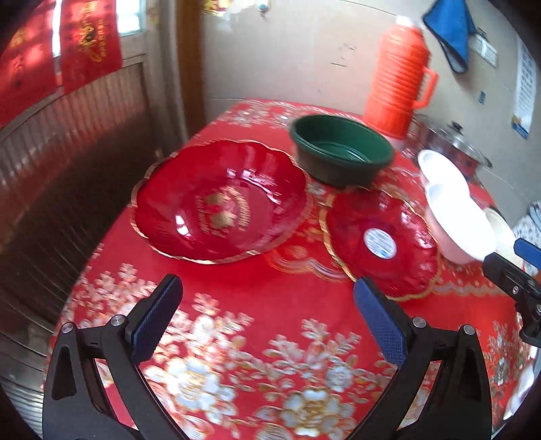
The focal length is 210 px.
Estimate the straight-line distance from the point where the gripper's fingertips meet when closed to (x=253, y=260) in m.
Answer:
0.086

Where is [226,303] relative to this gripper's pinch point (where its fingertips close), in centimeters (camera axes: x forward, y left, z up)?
(5.1, 3.9, -4.2)

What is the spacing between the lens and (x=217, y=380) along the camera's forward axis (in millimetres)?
133

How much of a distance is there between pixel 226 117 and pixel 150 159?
27.7 cm

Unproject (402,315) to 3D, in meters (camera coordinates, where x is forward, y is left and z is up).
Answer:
(0.068, -0.057, -0.040)

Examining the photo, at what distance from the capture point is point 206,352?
0.149 m

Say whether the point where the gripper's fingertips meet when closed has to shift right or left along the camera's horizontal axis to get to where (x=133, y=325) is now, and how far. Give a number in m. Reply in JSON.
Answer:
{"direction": "left", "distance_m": 0.053}

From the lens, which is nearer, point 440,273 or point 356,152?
point 440,273

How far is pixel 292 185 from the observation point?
24.7 centimetres

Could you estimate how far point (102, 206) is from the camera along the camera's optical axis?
15.96 inches

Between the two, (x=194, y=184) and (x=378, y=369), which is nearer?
(x=378, y=369)

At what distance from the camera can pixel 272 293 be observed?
19.1cm

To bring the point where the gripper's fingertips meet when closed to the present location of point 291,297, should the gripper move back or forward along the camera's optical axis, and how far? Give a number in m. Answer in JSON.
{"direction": "forward", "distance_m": 0.058}

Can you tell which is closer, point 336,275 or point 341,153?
point 336,275

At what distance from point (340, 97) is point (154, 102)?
22.72 inches

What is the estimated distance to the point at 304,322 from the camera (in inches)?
6.77

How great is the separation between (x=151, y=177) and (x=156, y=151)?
0.428 meters

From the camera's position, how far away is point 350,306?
18.1cm

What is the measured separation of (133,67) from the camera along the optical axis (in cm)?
34.5

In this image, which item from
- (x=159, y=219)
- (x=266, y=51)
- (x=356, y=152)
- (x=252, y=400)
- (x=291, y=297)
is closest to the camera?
(x=252, y=400)

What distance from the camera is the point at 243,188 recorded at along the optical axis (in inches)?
11.21

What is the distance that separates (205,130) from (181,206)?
258mm

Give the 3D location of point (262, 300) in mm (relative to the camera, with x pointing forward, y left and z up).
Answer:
(186, 5, -74)

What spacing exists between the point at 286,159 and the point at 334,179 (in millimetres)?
76

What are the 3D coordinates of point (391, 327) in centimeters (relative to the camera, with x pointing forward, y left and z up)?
(6.6, -5.0, -4.3)

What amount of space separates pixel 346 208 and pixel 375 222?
47mm

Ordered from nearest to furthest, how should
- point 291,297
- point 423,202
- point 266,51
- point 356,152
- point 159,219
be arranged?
1. point 291,297
2. point 159,219
3. point 423,202
4. point 356,152
5. point 266,51
